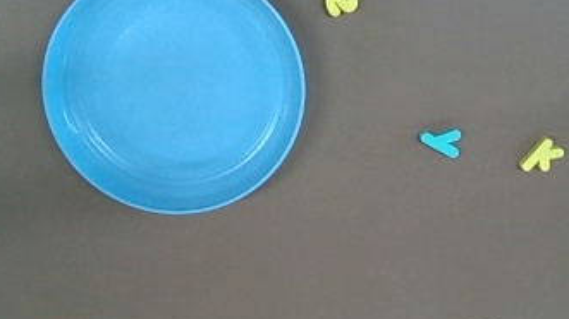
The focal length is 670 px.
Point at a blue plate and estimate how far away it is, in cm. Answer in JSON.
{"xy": [174, 74], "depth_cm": 52.3}
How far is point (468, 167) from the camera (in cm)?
55.8
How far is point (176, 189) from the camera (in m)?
0.537
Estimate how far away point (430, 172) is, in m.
0.557
